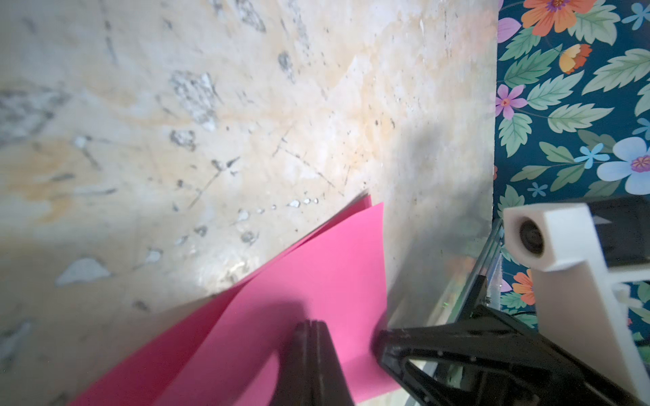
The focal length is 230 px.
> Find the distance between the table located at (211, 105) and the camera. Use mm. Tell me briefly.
Around 68 millimeters.
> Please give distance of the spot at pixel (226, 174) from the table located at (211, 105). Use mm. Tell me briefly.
I'd say 20 millimeters.
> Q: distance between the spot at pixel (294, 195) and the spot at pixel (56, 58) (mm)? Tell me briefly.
About 69 millimeters.
